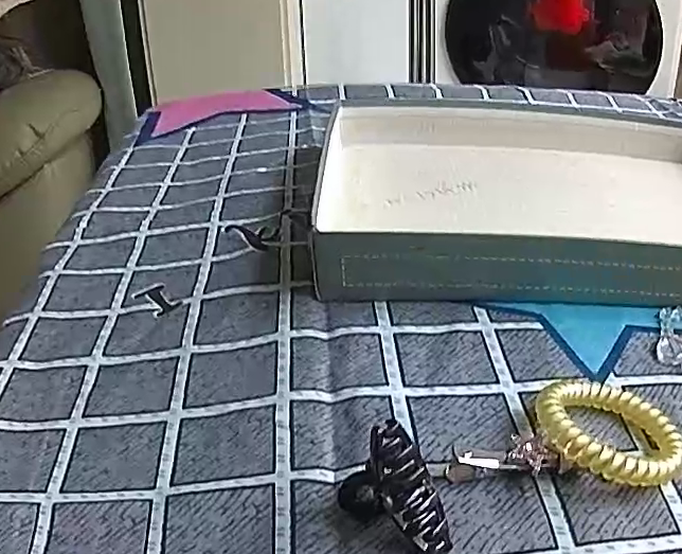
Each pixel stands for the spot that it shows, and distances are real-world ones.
The straight-line distance between the point at [535, 226] and the point at [217, 18] is 94.6cm.
Weighing the point at [535, 226] against the point at [217, 517] for camera distance, the nearer is the point at [217, 517].
Between the point at [574, 27] and the point at [518, 354], the more distant from the lens is the point at [574, 27].
The 3D distance between the point at [484, 214] and the point at [401, 432] comes to 20.6cm.
The range from the camera to the point at [401, 432] is 18.0cm.
Looking through the camera, the point at [484, 214] is about 35.9cm away.
From where the picture was taken, the point at [217, 18] is about 111.4cm away.
The estimated distance from the point at [217, 517] to the point at [574, 27] is 141.6cm.
